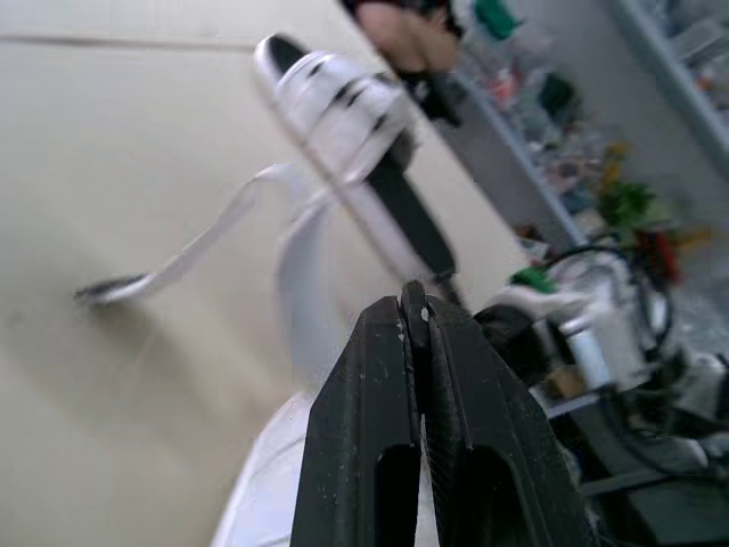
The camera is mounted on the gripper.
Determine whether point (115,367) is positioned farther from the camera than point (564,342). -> No
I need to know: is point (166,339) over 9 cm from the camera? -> Yes
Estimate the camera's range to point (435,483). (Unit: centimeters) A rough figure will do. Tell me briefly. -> Maybe 7 cm.
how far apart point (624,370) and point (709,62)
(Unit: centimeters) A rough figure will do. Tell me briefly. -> About 131 cm apart.
